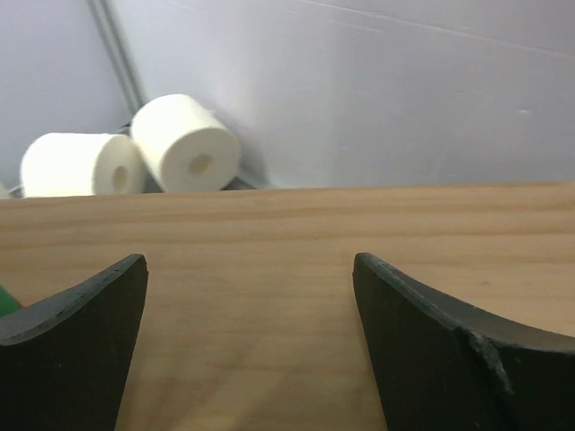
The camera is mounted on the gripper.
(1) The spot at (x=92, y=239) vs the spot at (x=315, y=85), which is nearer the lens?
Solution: The spot at (x=92, y=239)
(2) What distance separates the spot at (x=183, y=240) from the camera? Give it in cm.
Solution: 18 cm
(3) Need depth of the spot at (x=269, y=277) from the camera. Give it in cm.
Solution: 16 cm
